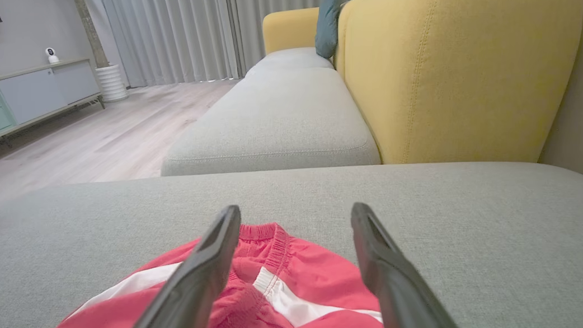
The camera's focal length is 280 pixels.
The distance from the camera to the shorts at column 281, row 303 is 8.8 inches.
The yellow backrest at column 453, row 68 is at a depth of 19.7 inches.
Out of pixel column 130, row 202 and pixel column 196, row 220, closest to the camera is pixel column 196, row 220.
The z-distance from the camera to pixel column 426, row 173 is 17.2 inches.
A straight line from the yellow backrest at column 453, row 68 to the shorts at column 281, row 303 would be 19.5 inches long.
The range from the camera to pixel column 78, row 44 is 120.5 inches.
